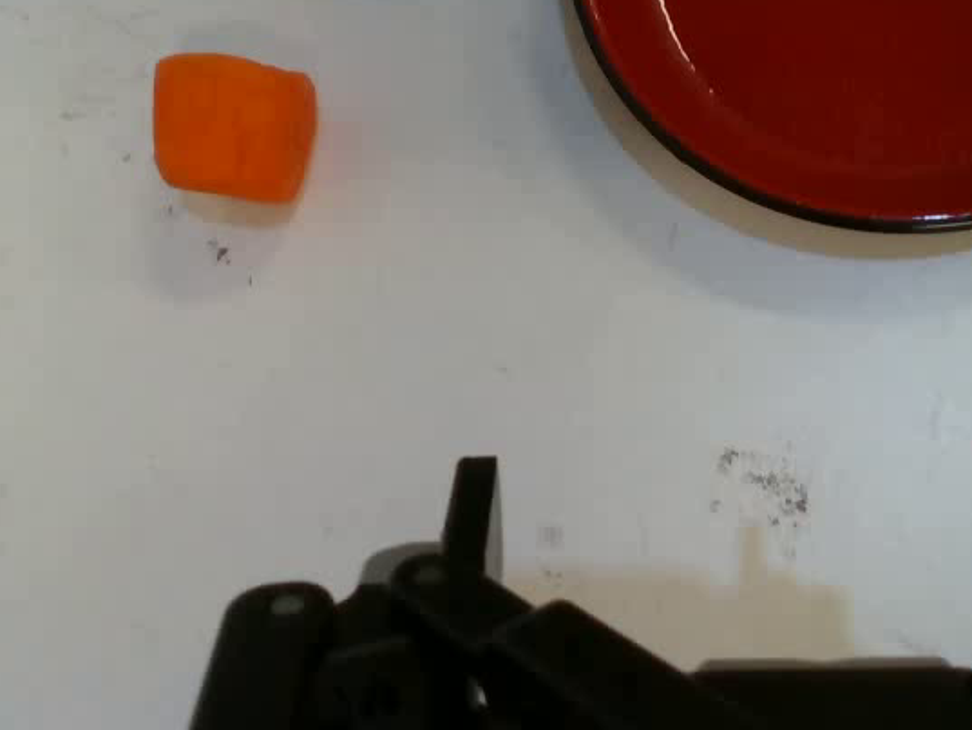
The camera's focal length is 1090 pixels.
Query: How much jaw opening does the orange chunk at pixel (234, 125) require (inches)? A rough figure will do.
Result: about 2 inches
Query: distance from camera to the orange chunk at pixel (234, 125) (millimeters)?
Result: about 403 millimeters
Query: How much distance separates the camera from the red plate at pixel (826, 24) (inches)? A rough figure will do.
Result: about 16 inches
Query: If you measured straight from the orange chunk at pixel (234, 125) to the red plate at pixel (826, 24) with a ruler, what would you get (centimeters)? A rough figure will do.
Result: about 22 centimeters
